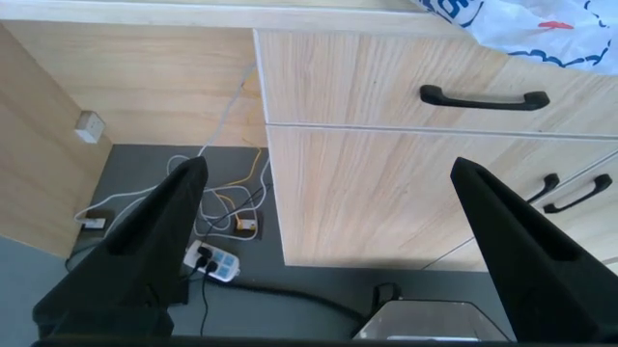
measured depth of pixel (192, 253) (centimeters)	100.2
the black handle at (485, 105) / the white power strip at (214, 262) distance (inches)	35.0
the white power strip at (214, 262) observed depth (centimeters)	99.8
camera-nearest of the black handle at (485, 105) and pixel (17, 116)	black handle at (485, 105)
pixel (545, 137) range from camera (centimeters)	38.9
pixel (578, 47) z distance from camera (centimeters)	22.2
